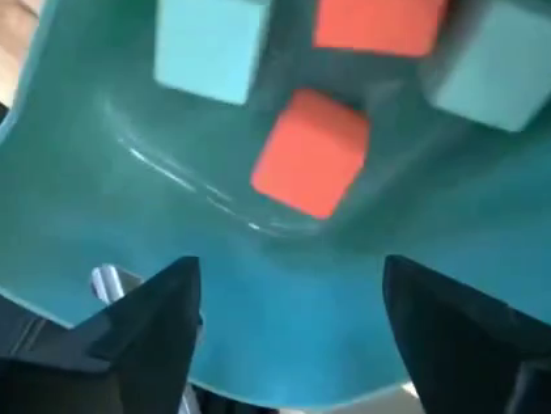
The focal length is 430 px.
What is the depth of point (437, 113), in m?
0.154
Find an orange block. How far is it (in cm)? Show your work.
Position in the image: (310, 161)
Opposite edges: (289, 205), (339, 104)
Apparent span = √((339 - 289)² + (205 - 104)²) = 113 px
Actual span ≈ 4.0 cm
Depth = focal length × actual span / apparent span = 430 × 4.0 / 113 = 15.2 cm
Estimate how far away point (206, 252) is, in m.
0.185
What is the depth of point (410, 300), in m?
0.090
